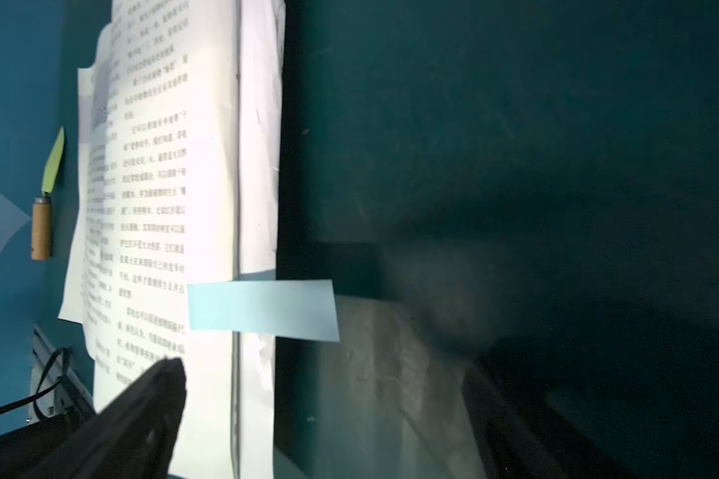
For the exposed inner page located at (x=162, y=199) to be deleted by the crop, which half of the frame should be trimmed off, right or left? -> left
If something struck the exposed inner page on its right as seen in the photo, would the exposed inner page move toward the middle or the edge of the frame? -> the edge
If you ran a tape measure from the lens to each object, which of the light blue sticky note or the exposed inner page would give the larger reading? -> the exposed inner page
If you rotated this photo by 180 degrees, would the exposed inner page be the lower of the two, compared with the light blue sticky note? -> yes
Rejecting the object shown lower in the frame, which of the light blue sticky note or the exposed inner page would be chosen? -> the exposed inner page
